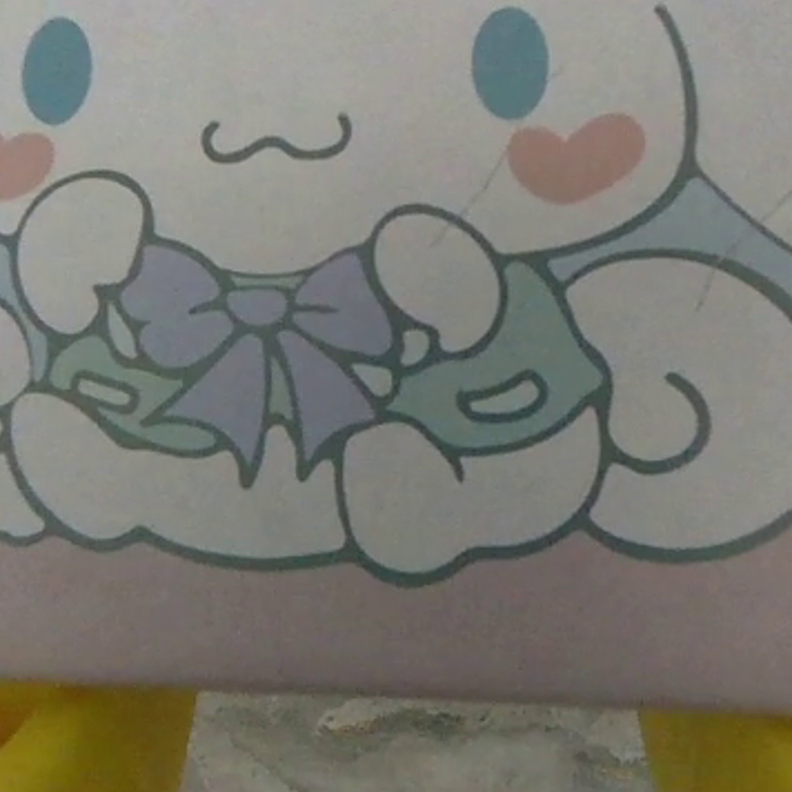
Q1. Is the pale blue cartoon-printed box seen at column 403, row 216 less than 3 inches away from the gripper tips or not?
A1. Yes

